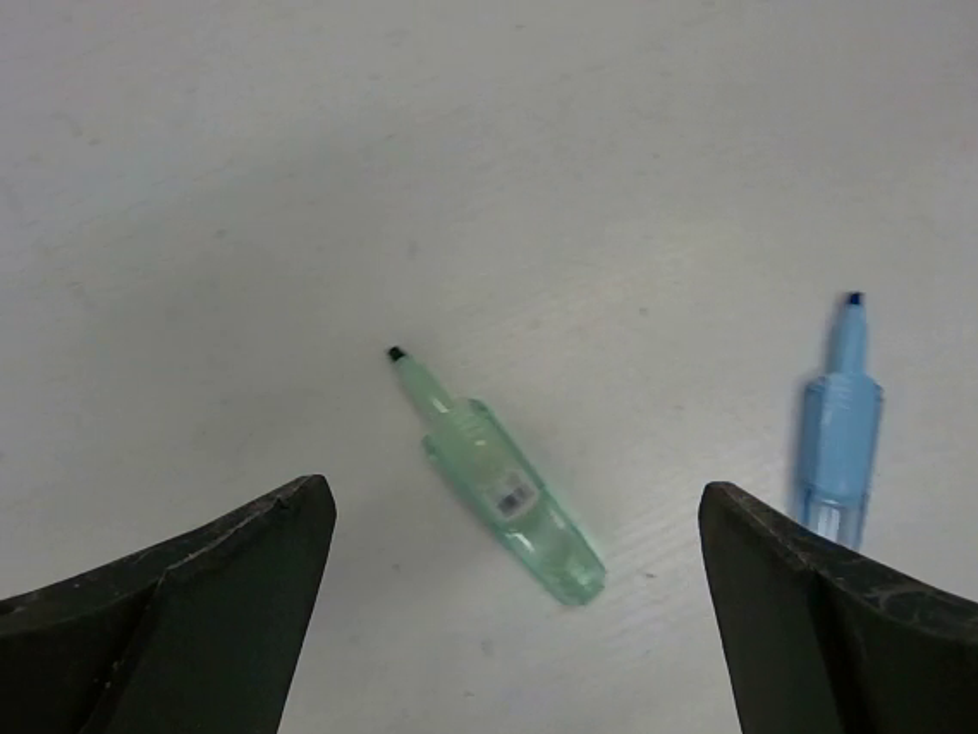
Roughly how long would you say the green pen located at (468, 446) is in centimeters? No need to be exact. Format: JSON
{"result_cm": 11}
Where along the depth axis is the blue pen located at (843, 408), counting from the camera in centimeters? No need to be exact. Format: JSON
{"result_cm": 25}
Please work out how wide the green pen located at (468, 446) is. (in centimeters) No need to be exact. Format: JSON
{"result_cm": 3}
